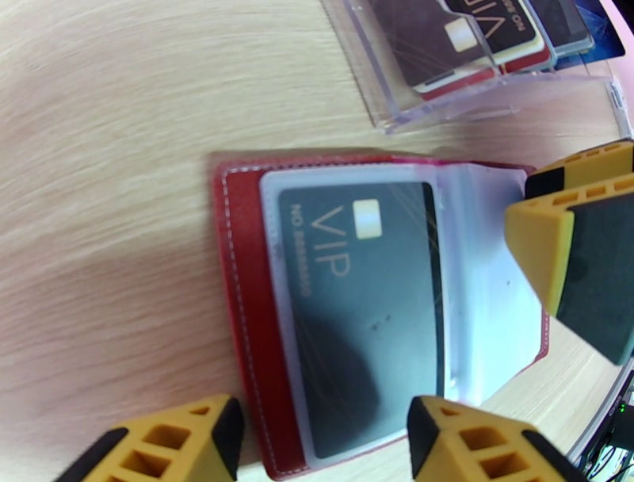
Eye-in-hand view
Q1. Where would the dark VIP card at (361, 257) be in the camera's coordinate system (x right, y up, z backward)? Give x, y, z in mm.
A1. (12, -3, -98)

